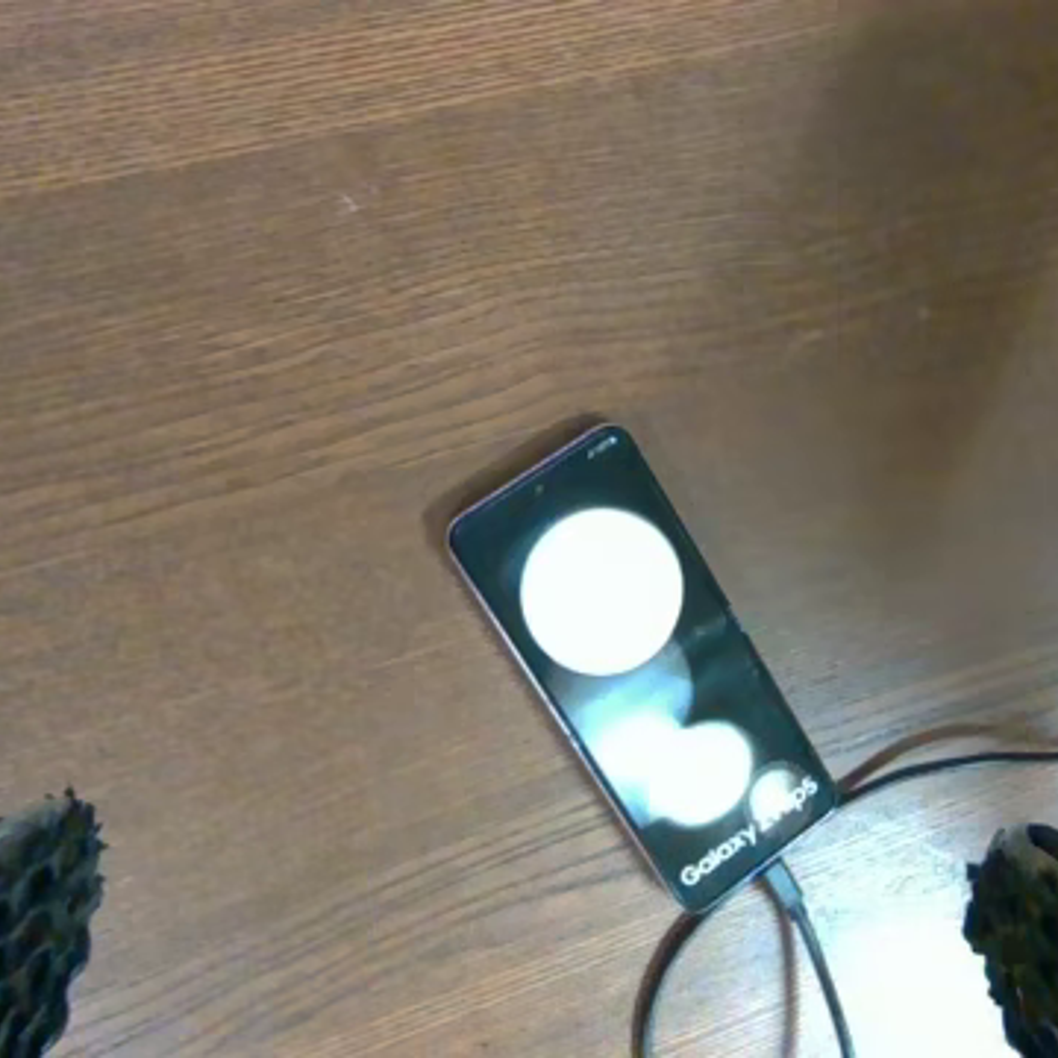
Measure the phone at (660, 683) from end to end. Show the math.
Actual size ≈ 16.2 cm
Edges: (526, 474), (772, 857)
Size in the image = √((772 − 526)² + (857 − 474)²) = 455 px
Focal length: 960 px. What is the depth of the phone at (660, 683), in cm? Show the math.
Depth = focal length × actual size ÷ size in the image = 960 × 16.2 ÷ 455 = 34.2 cm
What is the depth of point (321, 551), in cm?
30.4
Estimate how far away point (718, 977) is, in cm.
35.0
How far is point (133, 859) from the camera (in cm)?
29.7
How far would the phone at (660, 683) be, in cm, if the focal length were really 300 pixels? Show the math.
Depth = focal length × actual size ÷ size in the image = 300 × 16.2 ÷ 455 = 10.7 cm
